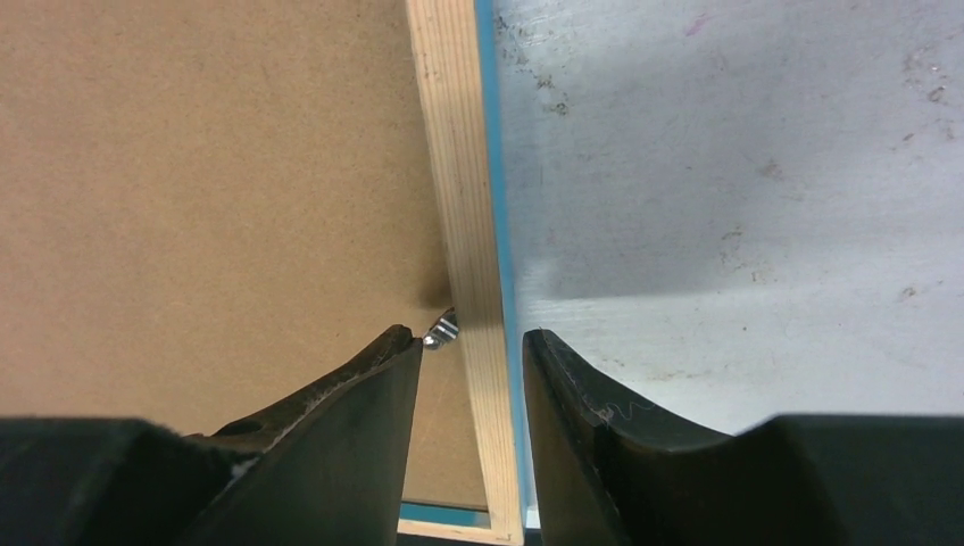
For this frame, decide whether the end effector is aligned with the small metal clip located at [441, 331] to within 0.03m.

Yes.

